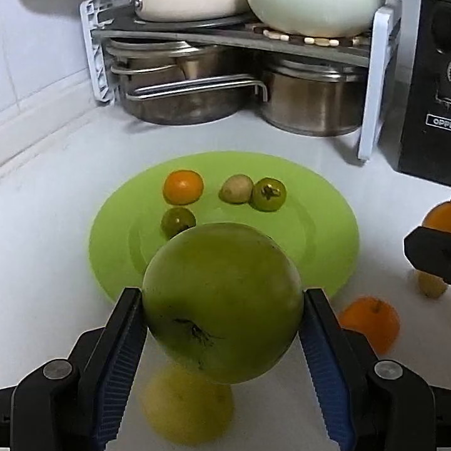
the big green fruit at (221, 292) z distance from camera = 10 cm
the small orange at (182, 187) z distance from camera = 35 cm
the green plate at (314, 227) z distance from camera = 32 cm
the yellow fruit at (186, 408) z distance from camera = 17 cm
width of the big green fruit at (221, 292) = 4 cm
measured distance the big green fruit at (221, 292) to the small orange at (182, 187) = 25 cm
